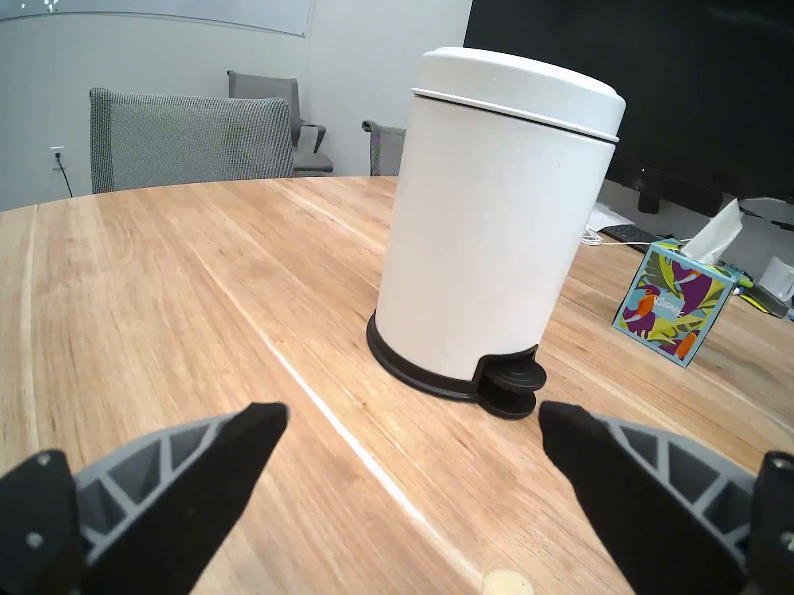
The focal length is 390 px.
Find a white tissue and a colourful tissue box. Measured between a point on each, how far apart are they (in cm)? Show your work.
White tissue: at (722, 229), depth ≈ 42.4 cm
Colourful tissue box: at (672, 304), depth ≈ 47.2 cm
Offset in the image plane ≈ 9.7 cm
Depth offset = 47.2 - 42.4 = 4.8 cm
Distance = √(offset in the image plane² + depth offset²) = √(9.7² + 4.8²) = 10.8 cm
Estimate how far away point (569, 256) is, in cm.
31.7
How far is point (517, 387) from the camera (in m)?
0.319
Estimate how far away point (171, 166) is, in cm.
78.0
